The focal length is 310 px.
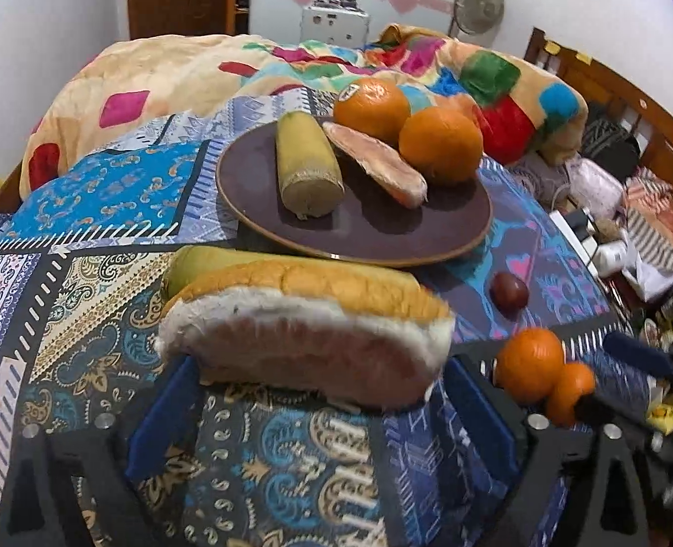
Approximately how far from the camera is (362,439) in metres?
0.109

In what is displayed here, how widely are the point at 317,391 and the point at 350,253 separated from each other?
7.0 cm

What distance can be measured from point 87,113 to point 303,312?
60.9cm

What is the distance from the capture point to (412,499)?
0.301 feet

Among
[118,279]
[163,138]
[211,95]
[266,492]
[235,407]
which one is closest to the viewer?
[266,492]

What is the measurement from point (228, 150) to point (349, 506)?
0.223m

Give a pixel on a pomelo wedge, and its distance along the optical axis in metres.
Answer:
[306, 338], 0.092 metres

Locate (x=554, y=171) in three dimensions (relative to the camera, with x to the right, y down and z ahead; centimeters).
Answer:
(55.0, -25.3, 59.1)

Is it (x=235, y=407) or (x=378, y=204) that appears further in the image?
(x=378, y=204)

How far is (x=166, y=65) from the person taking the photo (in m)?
0.461

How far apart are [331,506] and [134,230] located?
0.189 m

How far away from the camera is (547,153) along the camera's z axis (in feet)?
1.888

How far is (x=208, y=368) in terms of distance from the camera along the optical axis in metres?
0.104

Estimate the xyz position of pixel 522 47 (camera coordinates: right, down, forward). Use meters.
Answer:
(1.042, -1.227, 1.092)

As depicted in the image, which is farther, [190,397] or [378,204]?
[378,204]

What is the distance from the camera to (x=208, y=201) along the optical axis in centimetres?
19.0

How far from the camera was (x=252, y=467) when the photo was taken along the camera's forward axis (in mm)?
96

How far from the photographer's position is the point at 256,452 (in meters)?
0.100
